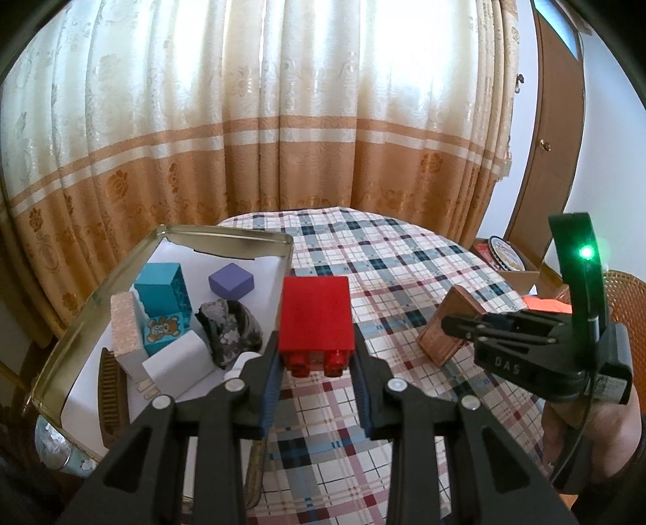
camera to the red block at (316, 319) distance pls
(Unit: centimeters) 10 cm.
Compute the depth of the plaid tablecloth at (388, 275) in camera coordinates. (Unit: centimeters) 33 cm.
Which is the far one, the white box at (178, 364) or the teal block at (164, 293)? The teal block.
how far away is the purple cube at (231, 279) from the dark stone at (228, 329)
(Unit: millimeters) 84 mm.
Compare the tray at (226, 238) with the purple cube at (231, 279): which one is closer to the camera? The purple cube.
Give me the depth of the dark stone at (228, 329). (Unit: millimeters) 189 mm.
